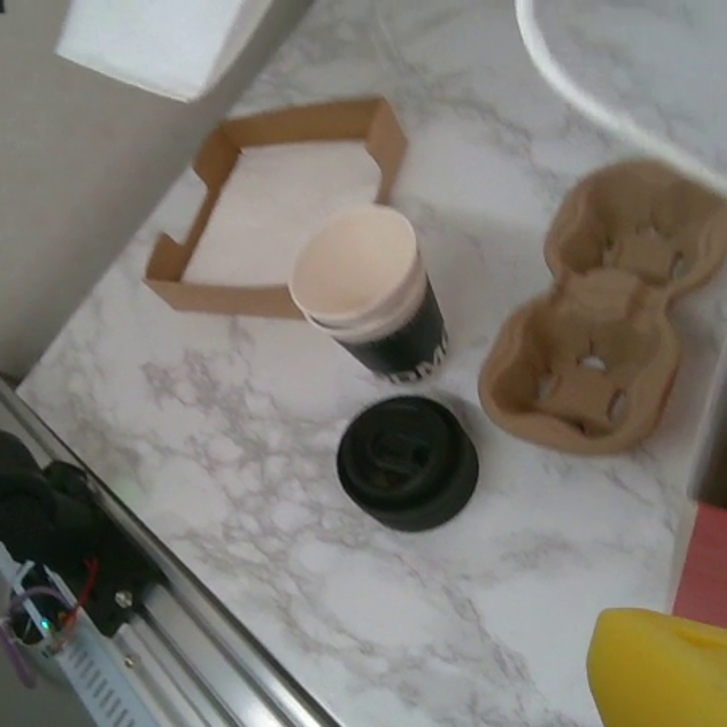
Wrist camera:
Taking the brown pulp cup carrier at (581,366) as reference, does the black lid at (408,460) lie to the right or left of it in the picture?
=> Left
width of the black lid less than 0.04 metres? True or false?
=> False
